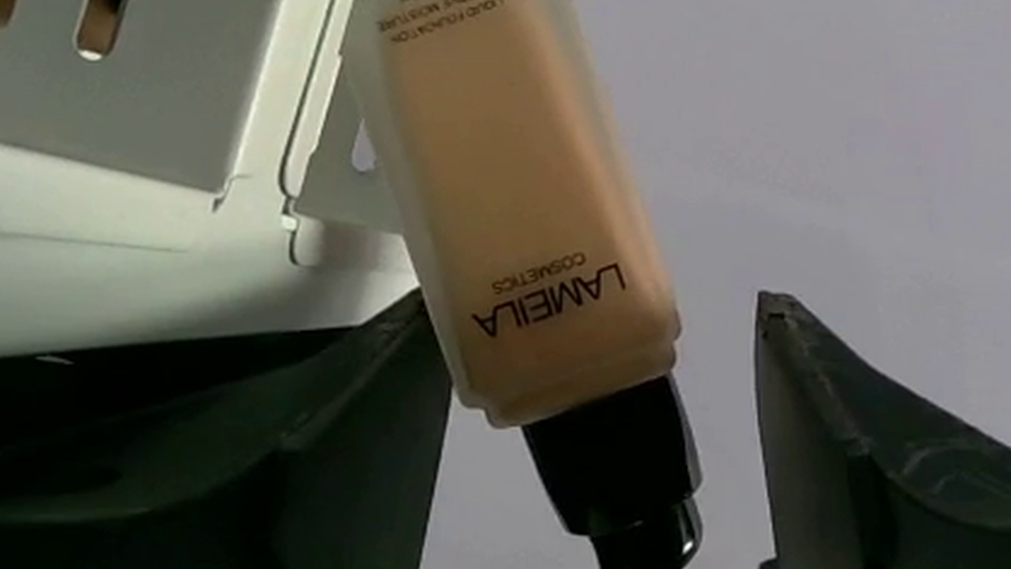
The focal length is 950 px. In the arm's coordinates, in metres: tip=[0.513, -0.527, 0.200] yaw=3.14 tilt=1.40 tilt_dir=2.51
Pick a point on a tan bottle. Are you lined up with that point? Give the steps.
Tan bottle: pixel (544, 278)
Where the gripper would land if it went straight down: (361, 260)
Offset right in the image: about 0.004 m
Offset up in the image: about 0.025 m
Image right, in the arm's axes = (cos(yaw), sin(yaw)) = (cos(3.14), sin(3.14)) = (-1.000, 0.002)
Image up, in the arm's axes = (-sin(yaw), cos(yaw)) = (-0.002, -1.000)
Move = offset right * image right + offset up * image up = 0.004 * (-1.000, 0.002) + 0.025 * (-0.002, -1.000) = (-0.004, -0.025) m
Goal = tip + move = (0.513, -0.527) + (-0.004, -0.025) = (0.509, -0.552) m
Distance to move = sqrt((-0.004)^2 + (-0.025)^2) = 0.025 m
Lined up (within 0.02 m)? 0.025 >= 0.02, so no
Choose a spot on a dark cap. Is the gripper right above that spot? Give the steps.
Dark cap: pixel (618, 471)
Where the gripper would land if it went straight down: (361, 260)
Offset right in the image: about -0.020 m (measured parallel to the ground, though from here the point appears right of the landing spot)
Offset up in the image: about 0.020 m (measured parallel to the ground, though from here the point appears below the landing spot)
Image right, in the arm's axes = (cos(yaw), sin(yaw)) = (cos(3.14), sin(3.14)) = (-1.000, 0.002)
Image up, in the arm's axes = (-sin(yaw), cos(yaw)) = (-0.002, -1.000)
Move = offset right * image right + offset up * image up = -0.020 * (-1.000, 0.002) + 0.020 * (-0.002, -1.000) = (0.020, -0.020) m
Goal = tip + move = (0.513, -0.527) + (0.020, -0.020) = (0.533, -0.547) m
Distance to move = sqrt(0.020^2 + (-0.020)^2) = 0.028 m
Lined up (within 0.02 m)? 0.028 >= 0.02, so no
